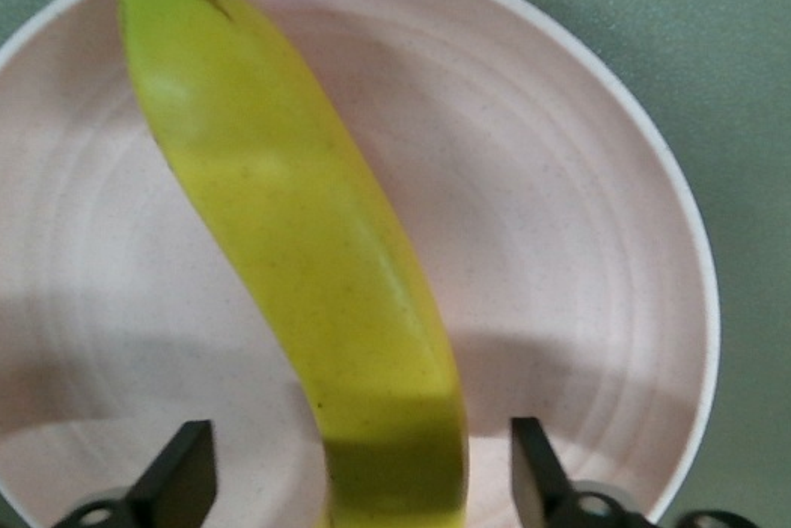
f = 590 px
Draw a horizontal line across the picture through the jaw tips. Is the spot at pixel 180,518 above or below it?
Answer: Below
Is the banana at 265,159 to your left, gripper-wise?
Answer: Yes
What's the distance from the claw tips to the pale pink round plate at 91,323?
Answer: 83 millimeters
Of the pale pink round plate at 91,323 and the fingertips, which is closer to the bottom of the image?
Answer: The fingertips
